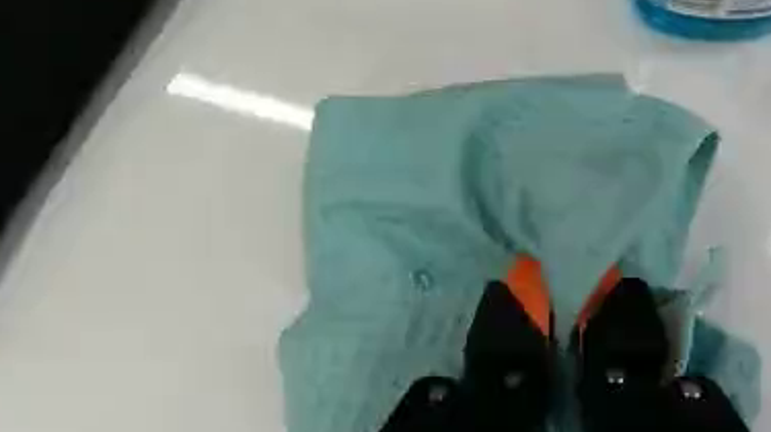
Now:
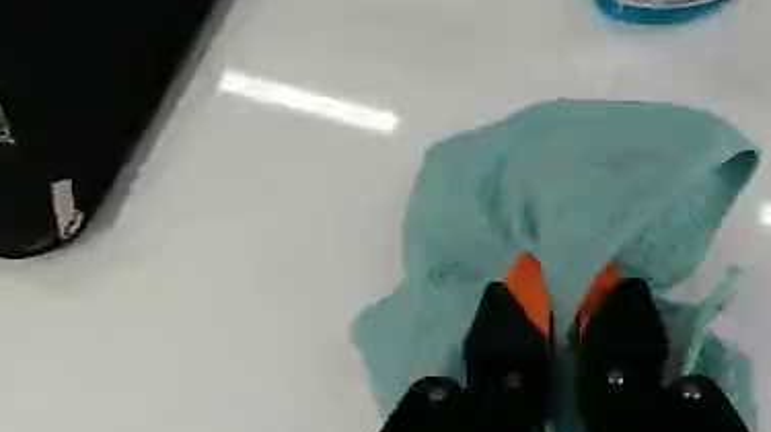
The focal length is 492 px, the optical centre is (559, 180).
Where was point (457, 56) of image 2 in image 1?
[457, 77]
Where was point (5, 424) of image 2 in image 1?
out of view
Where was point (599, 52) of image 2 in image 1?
[642, 74]
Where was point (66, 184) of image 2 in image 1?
out of view
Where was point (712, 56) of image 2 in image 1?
out of view
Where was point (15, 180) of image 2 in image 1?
out of view
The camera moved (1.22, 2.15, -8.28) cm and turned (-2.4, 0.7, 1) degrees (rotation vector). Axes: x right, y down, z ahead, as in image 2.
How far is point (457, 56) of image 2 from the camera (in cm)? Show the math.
In image 1: (457, 77)
Lens distortion: small
With the camera's turn undone = (457, 77) rotated by (2.4, -0.7, -1) degrees = (448, 57)
Disparity in x = 448 − 457 = -9 px, too small to triangulate
Depth ≈ 34.4 cm
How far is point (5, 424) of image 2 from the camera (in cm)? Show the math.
In image 1: out of view, so can't triangulate
Depth ≈ 25.5 cm
